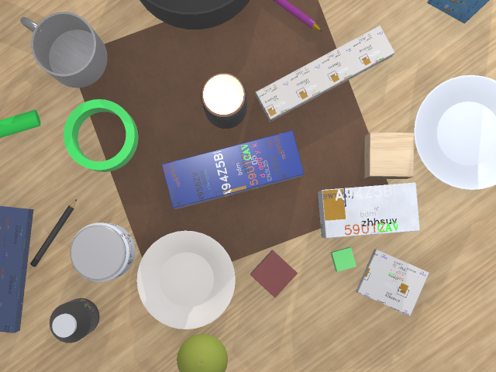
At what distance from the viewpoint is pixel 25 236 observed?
4.568 ft

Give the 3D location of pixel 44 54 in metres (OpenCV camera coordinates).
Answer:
(-0.290, -0.187, 1.398)

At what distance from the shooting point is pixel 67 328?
1284mm

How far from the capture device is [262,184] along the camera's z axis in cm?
135.4

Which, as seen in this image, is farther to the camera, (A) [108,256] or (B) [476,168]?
(B) [476,168]

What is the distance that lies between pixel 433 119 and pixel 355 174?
138 mm

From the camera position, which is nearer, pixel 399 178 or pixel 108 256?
pixel 108 256

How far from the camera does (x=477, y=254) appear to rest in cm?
142.2

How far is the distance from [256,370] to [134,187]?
0.317 meters

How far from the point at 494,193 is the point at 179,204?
458mm

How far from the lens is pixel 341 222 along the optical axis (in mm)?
1344

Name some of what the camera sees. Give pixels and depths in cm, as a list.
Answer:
- box (232, 170): 135.4 cm
- bottle (74, 320): 128.6 cm

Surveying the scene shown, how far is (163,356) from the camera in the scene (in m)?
1.415

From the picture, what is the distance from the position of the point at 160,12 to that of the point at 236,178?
0.253 m

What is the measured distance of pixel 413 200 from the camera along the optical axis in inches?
52.96

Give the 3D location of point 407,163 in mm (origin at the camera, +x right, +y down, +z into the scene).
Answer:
(222, -32, 1366)

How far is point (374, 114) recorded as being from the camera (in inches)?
56.33
